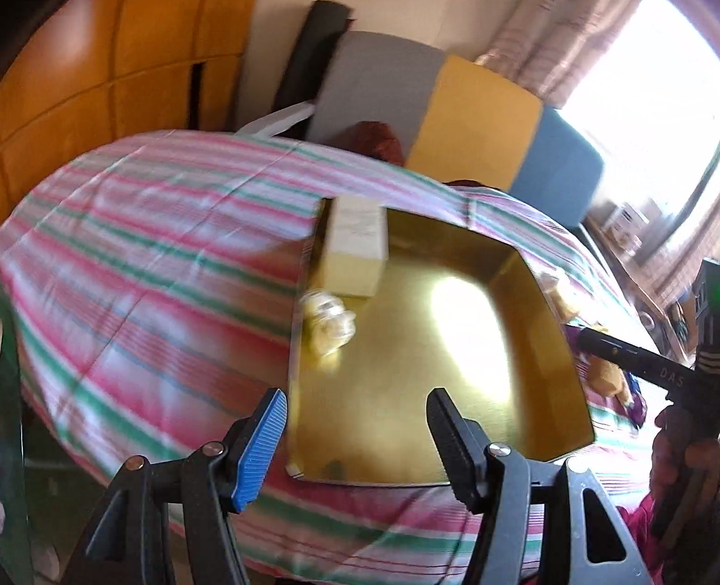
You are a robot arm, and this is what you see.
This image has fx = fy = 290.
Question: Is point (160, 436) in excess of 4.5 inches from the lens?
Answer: yes

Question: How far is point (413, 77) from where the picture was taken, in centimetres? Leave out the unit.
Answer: 74.7

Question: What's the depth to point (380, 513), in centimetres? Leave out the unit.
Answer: 15.2

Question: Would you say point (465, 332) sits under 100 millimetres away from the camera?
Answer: no

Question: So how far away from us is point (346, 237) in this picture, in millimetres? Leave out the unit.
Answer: 248

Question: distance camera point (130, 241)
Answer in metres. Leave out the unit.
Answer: 0.253

